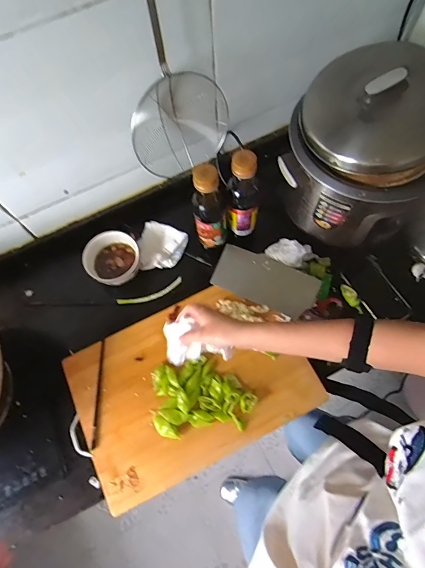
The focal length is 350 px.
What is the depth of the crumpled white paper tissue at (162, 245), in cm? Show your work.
Edge pixels: (137, 242), (188, 242)
Physical size ≈ 11.5 cm
Apparent size = 188 − 137 = 51 px
Distance from the camera = focal length × physical size ÷ apparent size = 350 × 11.5 ÷ 51 = 78.9 cm
